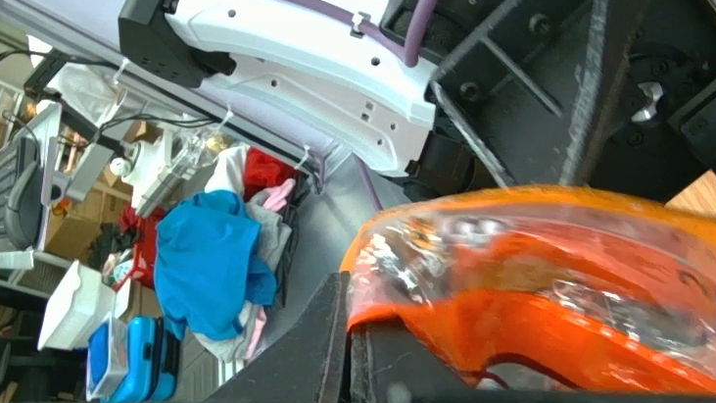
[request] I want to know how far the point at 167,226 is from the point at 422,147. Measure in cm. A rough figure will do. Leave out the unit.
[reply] 51
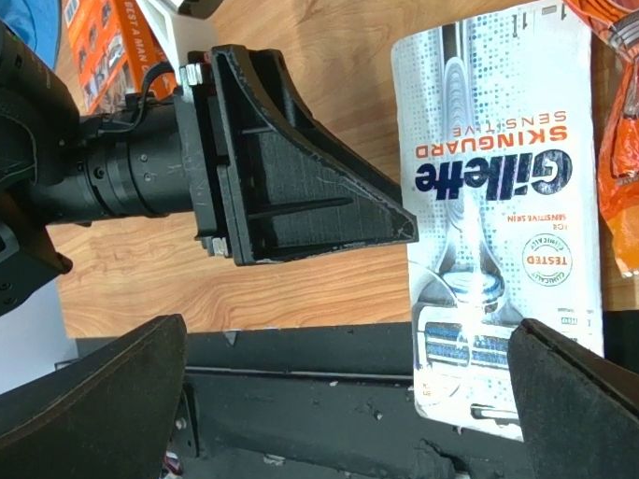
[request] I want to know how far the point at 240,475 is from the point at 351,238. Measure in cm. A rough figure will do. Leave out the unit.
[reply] 31
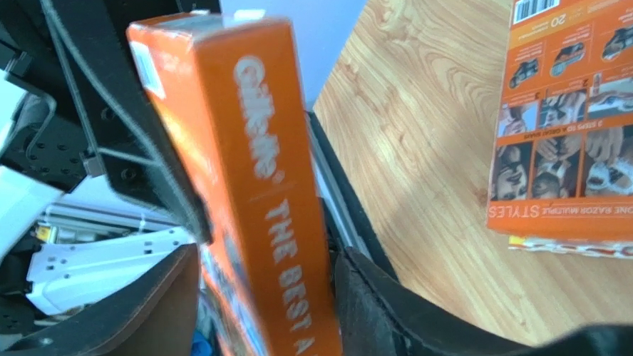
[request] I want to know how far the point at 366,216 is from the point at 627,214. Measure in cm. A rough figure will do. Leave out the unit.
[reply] 28
